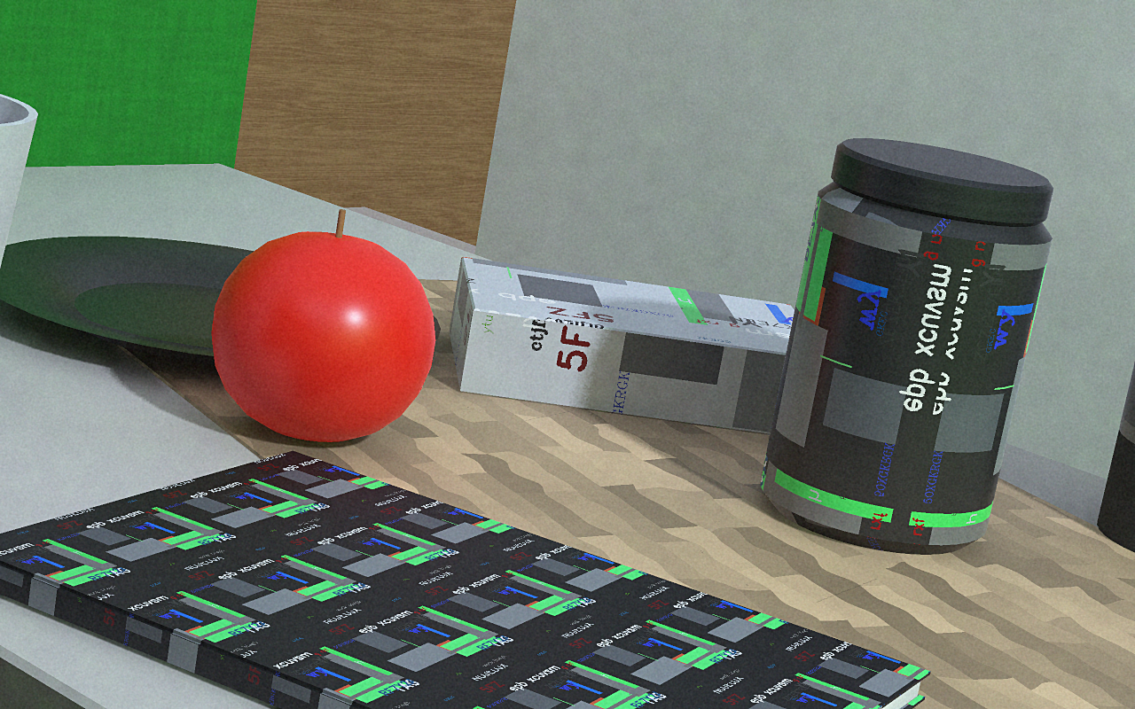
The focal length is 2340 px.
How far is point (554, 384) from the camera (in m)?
0.966
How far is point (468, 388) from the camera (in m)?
0.963
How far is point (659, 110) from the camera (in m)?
1.481
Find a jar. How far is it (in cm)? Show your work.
Location: (907, 346)
Endpoints: (868, 548), (948, 149)
Apparent size = sqrt((948 - 868)**2 + (548 - 149)**2) = 407 px
True size ~ 15.2 cm
Depth = focal length * true size / apparent size = 2340 * 15.2 / 407 = 87.4 cm
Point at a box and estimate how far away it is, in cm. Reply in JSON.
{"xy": [618, 346], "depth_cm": 96.4}
